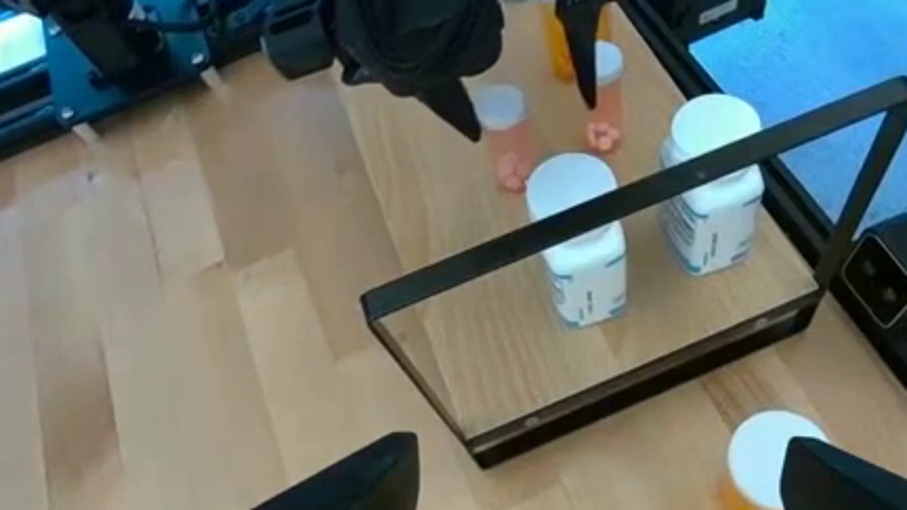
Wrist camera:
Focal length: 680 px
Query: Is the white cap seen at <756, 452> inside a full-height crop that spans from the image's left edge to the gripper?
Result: No.
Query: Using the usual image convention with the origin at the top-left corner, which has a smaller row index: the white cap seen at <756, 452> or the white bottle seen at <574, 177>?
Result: The white bottle.
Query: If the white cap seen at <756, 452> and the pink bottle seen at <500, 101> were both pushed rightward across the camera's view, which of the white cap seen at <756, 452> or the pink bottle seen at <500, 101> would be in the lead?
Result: The white cap.
